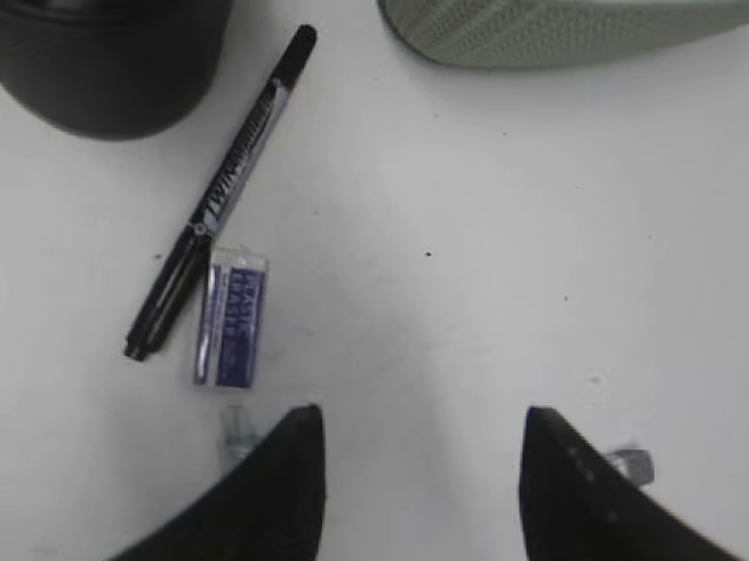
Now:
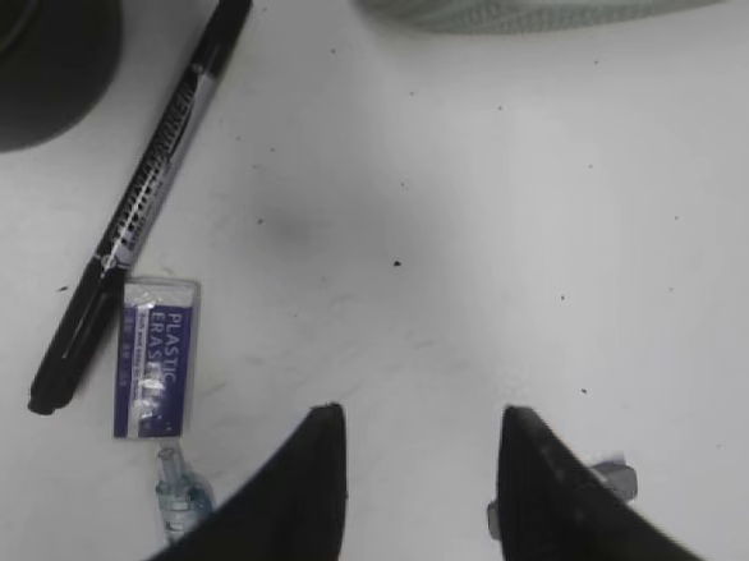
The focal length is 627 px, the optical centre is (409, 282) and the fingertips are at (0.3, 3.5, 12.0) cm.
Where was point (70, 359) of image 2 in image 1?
[163, 309]
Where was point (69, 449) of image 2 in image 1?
[153, 396]
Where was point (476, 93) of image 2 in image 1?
[485, 120]
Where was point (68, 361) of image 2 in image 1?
[161, 310]
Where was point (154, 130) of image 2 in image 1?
[238, 131]
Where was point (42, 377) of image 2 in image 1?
[139, 323]
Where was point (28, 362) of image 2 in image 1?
[125, 314]
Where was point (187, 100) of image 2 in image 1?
[268, 105]
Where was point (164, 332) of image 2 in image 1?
[241, 292]
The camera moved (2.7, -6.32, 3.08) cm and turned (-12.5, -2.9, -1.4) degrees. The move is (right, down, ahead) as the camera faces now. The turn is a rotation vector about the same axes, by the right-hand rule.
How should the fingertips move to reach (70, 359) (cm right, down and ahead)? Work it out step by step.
Same point in image 1: (163, 309)
Lens distortion: small
Corrected for the turn = (163, 309) rotated by (12.5, 2.9, 1.4) degrees = (197, 166)
Parallax in y = 166 - 359 = -193 px
Pixels from centre = 166 - 282 = -116 px
Depth = (focal length · move down - pixels from centre · move ahead) / parallax = (627 · (-6.32) - (-116) · 3.08) / (-193) = (-3962.64 - (-357.28)) / (-193) = -3605.36 / (-193) = 18.7 cm
Right of the camera = (x - centre x) · depth / focal length = (70 - 409) · 18.7 / 627 = -10.1 cm
Down from the camera = (y - centre y) · depth / focal length = (359 - 282) · 18.7 / 627 = 2.3 cm
From the fingertips = (right, down, depth) - fingertips = (-10.1, 2.3, 18.7) - (0.3, 3.5, 12.0) = (-10.4, -1.2, 6.7) cm
Between the fingers? no
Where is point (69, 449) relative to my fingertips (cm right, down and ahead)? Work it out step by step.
Same point in image 1: (153, 396)
Lens distortion: small
Corrected for the turn = (153, 396) rotated by (12.5, 2.9, 1.4) degrees = (192, 251)
Parallax in y = 251 - 449 = -198 px
Pixels from centre = 251 - 282 = -31 px
Depth = (focal length · move down - pixels from centre · move ahead) / parallax = (627 · (-6.32) - (-31) · 3.08) / (-198) = (-3962.64 - (-95.48)) / (-198) = -3867.16 / (-198) = 19.5 cm
Right of the camera ≈ -10.4 cm
Down from the camera ≈ 5.1 cm
From the fingertips = (right, down, depth) - fingertips = (-10.4, 5.1, 19.5) - (0.3, 3.5, 12.0) = (-10.7, 1.6, 7.5) cm
Between the fingers? no
